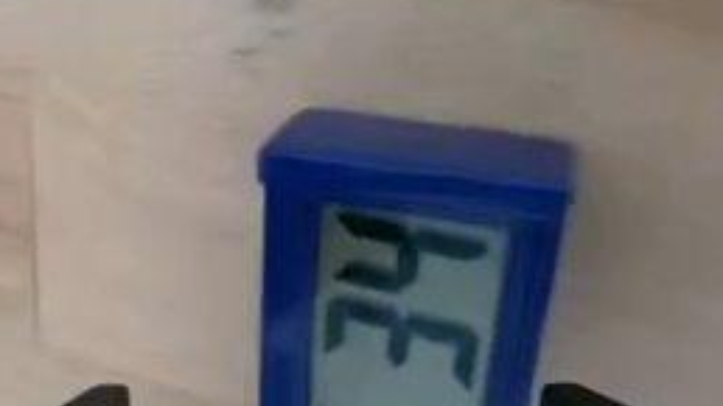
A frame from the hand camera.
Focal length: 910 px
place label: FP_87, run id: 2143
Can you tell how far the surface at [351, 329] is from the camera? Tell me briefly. I'd say 107 millimeters.
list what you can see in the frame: A blue-framed digital display on a light wood-look surface, plus two dark gripper tips at the bottom edge.
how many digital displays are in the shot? There is one digital display.
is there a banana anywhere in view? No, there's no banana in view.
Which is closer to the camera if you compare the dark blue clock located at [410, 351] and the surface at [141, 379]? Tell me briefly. Should be the dark blue clock located at [410, 351].
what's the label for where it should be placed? The place label is FP_87.
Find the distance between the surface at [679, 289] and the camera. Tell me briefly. It's about 114 millimeters away.
